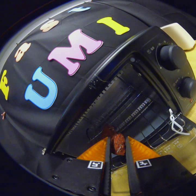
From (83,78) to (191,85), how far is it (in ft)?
1.98

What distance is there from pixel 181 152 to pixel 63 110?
0.71m

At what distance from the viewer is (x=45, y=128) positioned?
0.64m

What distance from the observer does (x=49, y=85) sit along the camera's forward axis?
1.973ft

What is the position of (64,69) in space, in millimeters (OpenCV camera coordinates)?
(-249, -230, 586)

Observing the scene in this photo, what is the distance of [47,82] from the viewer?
0.59 metres

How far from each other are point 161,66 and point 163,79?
0.057 ft

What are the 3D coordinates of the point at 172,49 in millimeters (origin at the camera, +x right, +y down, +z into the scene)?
(70, -59, 51)

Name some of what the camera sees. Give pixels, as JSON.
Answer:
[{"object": "black toaster oven", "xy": [129, 89]}, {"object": "food", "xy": [118, 143]}]

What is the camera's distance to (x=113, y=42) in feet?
1.75

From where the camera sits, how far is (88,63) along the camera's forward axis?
0.58 metres

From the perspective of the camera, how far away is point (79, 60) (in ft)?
1.88

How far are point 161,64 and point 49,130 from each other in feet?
2.77

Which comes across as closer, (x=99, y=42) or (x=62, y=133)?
(x=62, y=133)

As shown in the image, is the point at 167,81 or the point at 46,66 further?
the point at 46,66

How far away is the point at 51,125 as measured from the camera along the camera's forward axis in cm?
65.0

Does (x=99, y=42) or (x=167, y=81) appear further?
(x=99, y=42)

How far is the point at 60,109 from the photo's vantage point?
0.65 m
